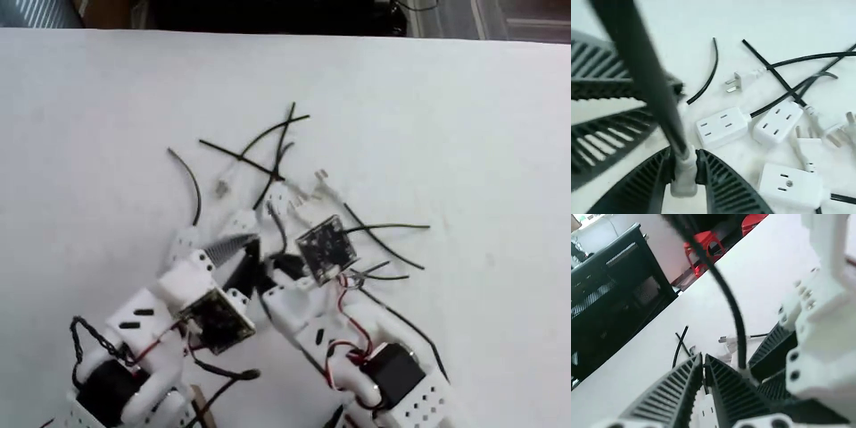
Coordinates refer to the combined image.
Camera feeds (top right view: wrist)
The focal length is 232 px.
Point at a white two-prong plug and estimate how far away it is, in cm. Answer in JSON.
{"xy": [683, 179], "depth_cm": 12.3}
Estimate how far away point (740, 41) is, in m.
0.326
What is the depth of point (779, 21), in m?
0.338
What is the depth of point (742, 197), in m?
0.091
